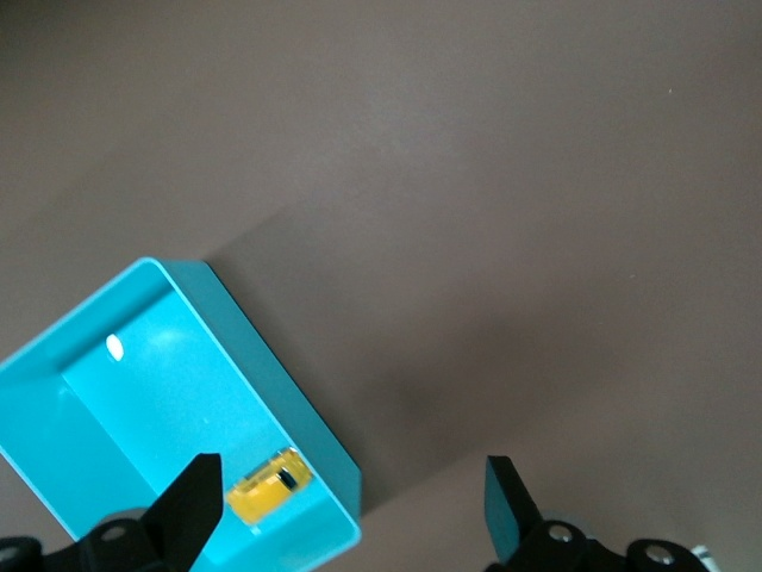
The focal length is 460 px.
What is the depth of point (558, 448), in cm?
50.5
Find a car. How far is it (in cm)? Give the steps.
Pixel: (268, 484)
Opposite edges: (257, 470), (282, 504)
Span in pixels = √((282 − 257)² + (504 − 470)²) = 42 px
Actual span ≈ 4.7 cm
Depth = focal length × actual span / span in pixels = 460 × 4.7 / 42 = 51.5 cm
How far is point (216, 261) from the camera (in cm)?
49.2
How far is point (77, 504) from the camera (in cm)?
45.7
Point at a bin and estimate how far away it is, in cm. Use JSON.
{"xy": [280, 389], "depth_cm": 46.3}
